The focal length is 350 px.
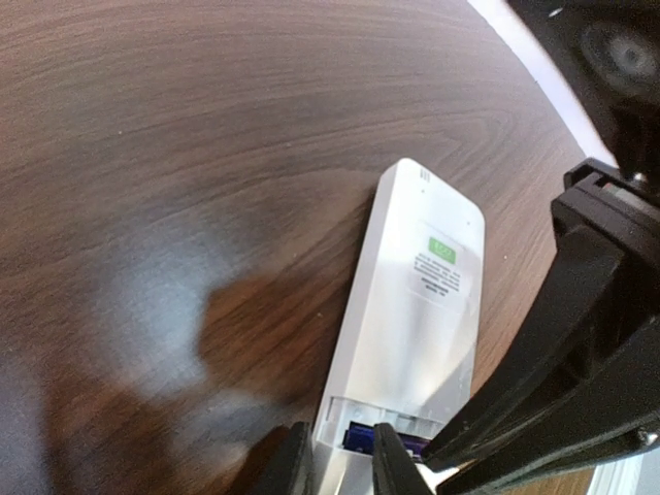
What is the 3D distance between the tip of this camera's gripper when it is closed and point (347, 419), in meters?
0.006

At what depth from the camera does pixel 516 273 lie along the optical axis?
0.196 meters

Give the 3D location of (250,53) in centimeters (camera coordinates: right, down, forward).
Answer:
(-4.4, -10.2, 14.8)

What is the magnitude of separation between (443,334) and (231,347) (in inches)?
2.93

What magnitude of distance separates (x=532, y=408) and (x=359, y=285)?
0.233 feet

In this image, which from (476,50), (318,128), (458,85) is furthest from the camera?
(476,50)

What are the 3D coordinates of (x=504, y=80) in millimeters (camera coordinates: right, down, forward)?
(197, -210, 344)

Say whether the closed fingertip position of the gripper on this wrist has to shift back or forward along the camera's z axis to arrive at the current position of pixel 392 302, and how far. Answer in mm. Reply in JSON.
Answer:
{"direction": "forward", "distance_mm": 22}

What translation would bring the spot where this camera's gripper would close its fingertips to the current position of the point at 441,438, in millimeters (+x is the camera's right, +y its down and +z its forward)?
(27, -4, -11)

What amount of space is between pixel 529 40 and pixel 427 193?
0.535 meters

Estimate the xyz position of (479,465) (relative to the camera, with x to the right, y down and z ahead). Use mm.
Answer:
(34, 51, 70)

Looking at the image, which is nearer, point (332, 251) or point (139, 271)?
point (139, 271)

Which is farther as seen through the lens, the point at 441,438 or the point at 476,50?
the point at 476,50

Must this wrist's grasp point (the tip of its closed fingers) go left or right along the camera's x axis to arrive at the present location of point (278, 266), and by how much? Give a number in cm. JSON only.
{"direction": "left", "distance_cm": 2.2}

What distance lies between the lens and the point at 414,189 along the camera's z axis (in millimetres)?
139

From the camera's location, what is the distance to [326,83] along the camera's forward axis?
16.7 cm

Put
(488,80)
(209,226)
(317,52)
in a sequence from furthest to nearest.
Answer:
(488,80), (317,52), (209,226)

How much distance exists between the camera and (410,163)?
0.473 feet

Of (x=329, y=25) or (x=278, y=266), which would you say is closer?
(x=278, y=266)

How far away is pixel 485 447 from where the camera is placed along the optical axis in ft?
0.264

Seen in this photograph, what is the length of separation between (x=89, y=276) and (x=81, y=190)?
3.0cm

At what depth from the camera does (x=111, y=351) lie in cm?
8.2

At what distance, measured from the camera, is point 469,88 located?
26.8 centimetres

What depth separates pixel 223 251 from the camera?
0.110 metres

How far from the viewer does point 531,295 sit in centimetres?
19.9

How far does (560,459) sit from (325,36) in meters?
0.235

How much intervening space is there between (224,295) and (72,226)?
0.179 ft
